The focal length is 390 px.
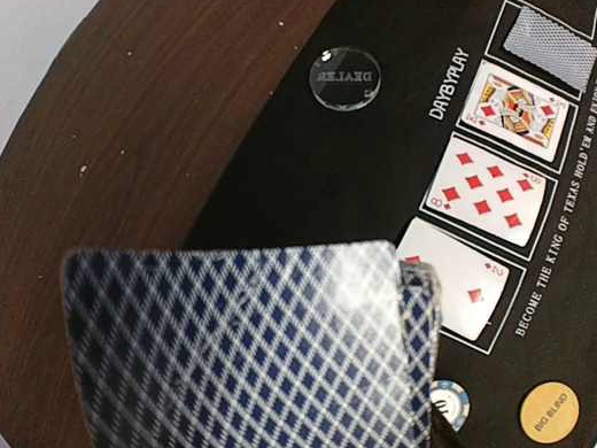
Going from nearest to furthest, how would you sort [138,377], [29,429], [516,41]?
1. [138,377]
2. [516,41]
3. [29,429]

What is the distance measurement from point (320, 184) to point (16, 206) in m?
0.373

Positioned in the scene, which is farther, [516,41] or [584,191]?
[516,41]

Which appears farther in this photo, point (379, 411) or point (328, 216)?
point (328, 216)

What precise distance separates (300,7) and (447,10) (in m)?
0.142

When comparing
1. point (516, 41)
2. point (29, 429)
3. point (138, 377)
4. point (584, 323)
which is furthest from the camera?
point (29, 429)

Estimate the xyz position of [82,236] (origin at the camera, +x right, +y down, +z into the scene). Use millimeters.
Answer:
(-221, 12, 352)

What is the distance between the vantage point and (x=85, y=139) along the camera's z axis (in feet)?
1.225

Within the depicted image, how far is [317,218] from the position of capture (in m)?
0.296

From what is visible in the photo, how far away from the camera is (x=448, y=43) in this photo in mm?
297

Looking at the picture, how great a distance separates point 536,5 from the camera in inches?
11.02

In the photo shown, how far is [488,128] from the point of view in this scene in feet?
0.914

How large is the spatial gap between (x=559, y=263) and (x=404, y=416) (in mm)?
257

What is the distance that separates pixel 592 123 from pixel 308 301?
1.092 feet

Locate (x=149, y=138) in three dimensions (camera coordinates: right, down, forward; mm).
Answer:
(-145, -82, 351)

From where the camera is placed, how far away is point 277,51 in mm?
336

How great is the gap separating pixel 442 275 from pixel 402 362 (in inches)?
8.63

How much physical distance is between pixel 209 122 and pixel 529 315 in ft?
1.029

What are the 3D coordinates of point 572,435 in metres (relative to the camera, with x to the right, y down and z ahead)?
(0.206, 0.165, 0.212)

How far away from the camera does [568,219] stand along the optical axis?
250 millimetres

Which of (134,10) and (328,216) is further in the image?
(134,10)

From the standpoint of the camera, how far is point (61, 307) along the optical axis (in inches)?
13.66

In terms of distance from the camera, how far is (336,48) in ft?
1.041
